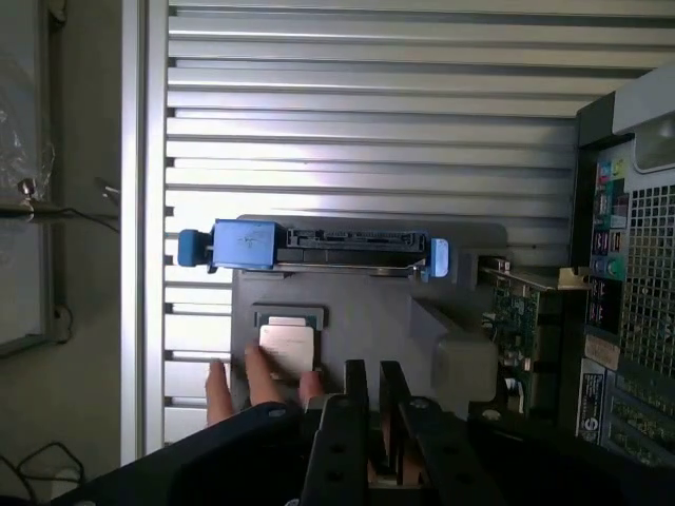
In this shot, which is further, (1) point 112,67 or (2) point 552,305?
(1) point 112,67

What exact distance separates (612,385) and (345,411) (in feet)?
0.983

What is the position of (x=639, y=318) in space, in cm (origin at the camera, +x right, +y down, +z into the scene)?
(19.2, 3.9, 26.0)

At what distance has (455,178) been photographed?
0.334m

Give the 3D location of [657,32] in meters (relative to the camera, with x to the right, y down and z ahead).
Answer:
(0.253, -0.178, 0.324)

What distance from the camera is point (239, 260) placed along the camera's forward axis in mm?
178

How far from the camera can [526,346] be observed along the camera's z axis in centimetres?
25.8

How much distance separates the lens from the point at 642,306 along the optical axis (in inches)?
10.19

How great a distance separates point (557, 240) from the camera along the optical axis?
0.335m

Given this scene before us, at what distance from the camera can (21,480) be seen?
1.219 m

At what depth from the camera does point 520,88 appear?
32.9cm

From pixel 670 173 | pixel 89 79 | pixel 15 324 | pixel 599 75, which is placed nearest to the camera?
pixel 670 173

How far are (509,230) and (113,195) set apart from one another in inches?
40.64

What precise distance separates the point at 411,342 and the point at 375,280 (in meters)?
0.057

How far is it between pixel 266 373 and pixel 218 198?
0.478 ft

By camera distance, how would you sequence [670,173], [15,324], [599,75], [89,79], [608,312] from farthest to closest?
1. [89,79]
2. [15,324]
3. [599,75]
4. [608,312]
5. [670,173]

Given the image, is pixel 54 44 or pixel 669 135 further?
pixel 54 44

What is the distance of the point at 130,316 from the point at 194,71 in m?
0.209

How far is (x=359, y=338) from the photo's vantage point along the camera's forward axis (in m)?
0.334

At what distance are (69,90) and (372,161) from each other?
3.833 ft

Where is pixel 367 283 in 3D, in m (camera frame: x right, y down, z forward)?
(0.025, 0.020, 0.333)

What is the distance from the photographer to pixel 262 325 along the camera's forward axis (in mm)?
323

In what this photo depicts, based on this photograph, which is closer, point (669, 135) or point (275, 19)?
point (669, 135)
